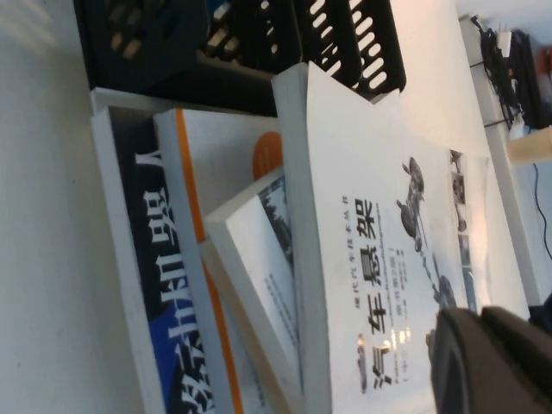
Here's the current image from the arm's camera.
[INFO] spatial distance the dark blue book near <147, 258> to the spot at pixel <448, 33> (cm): 92.5
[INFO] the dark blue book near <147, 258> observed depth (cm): 26.9
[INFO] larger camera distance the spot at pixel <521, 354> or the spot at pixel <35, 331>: spot at pixel <35, 331>
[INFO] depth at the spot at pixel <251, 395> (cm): 28.6
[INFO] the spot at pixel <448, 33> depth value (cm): 101.4
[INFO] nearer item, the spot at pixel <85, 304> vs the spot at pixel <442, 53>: spot at pixel <85, 304>
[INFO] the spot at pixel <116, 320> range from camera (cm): 31.8
